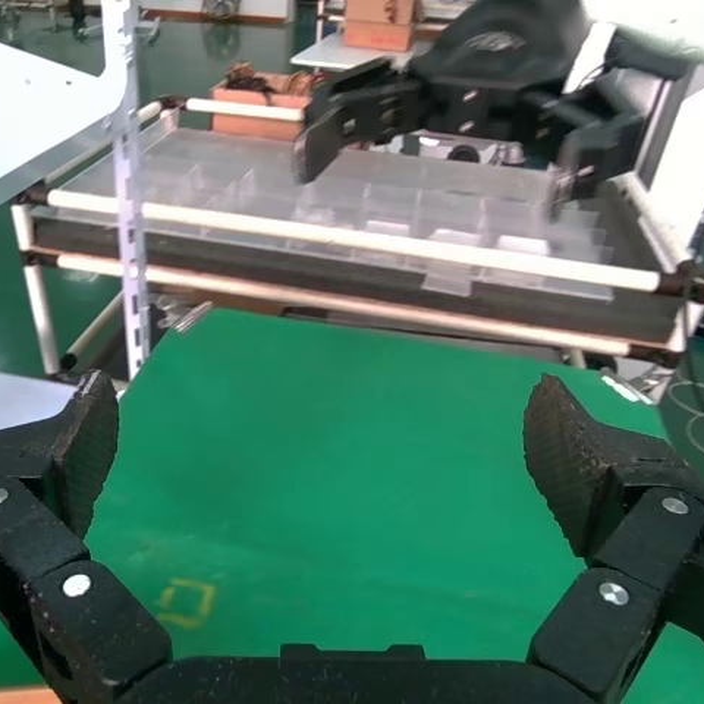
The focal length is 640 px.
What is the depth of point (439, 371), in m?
0.767
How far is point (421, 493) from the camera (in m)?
0.610
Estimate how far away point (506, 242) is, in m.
1.050
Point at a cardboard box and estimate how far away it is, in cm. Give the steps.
Pixel: (368, 35)
Endpoints: (343, 32), (413, 39)
Size in pixels = √((413 - 343)² + (39 - 32)²) = 70 px
Real size ≈ 39.0 cm
Distance = focal length × real size / size in pixels = 640 × 39.0 / 70 = 356.6 cm
